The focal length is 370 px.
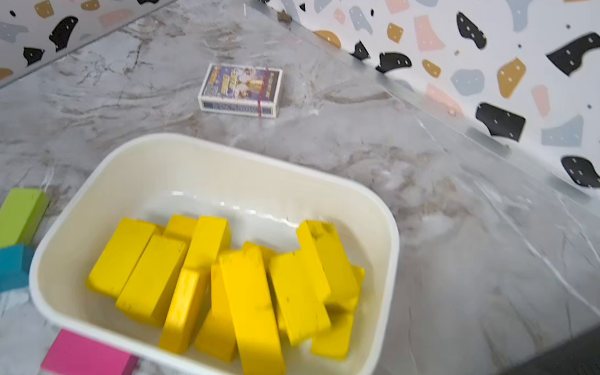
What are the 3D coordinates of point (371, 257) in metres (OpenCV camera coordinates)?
(0.060, 0.056, 0.304)

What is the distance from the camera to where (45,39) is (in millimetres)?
530

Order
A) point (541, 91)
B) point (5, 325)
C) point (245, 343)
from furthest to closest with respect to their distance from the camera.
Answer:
1. point (541, 91)
2. point (5, 325)
3. point (245, 343)

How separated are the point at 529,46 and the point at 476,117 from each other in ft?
0.303

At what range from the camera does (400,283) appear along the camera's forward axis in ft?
1.029

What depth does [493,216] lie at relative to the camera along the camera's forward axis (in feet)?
1.165

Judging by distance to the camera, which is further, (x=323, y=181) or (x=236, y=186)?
(x=236, y=186)

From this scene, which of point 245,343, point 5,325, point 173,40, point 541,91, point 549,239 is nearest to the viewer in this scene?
point 245,343

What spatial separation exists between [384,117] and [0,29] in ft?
1.601

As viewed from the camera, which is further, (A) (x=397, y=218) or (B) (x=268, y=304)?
(A) (x=397, y=218)

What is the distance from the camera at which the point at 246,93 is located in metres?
0.420

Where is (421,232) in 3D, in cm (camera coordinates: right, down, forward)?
(11.5, 4.0, 34.4)

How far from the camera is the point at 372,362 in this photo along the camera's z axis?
0.701ft

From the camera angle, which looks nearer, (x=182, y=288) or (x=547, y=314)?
(x=182, y=288)

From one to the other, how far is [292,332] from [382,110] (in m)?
0.279

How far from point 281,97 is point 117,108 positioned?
0.186 metres

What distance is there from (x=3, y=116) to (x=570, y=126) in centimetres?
60.7

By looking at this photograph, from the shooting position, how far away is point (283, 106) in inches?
17.18

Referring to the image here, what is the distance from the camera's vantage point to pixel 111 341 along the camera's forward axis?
0.722ft

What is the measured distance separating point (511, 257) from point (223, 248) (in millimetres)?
259

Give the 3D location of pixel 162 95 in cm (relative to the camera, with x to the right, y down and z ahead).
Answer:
(-15.9, -9.7, 44.3)

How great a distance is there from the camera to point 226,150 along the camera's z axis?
316mm

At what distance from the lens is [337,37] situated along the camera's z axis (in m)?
0.527
